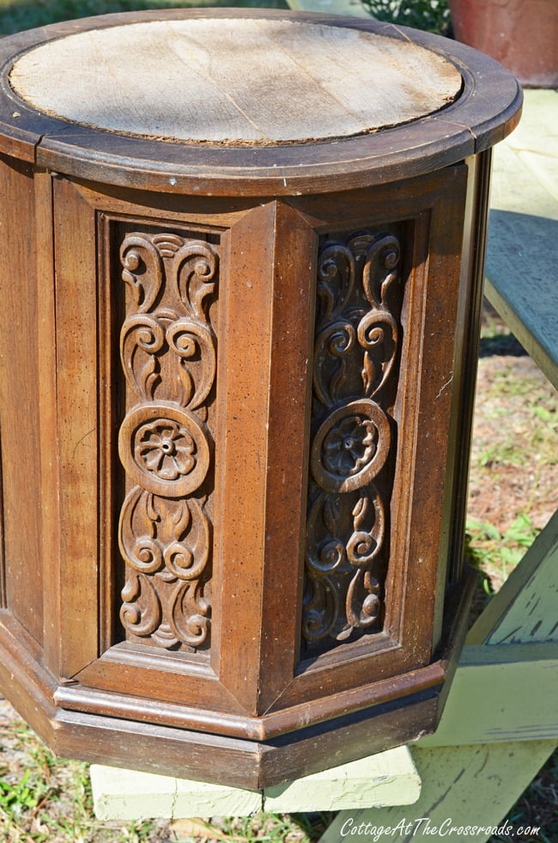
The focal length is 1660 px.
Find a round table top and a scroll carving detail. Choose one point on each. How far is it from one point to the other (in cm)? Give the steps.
Round table top: at (236, 80), depth ≈ 138.7 cm
Scroll carving detail: at (166, 436), depth ≈ 130.8 cm
Gap across the image ≈ 30.1 cm
Depth gap = 138.7 − 130.8 = 7.9 cm
Total distance = √(gap across the image² + depth gap²) = √(30.1² + 7.9²) = 31.1 cm
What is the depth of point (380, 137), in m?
1.252
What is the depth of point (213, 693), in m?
1.373
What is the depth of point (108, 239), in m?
1.244
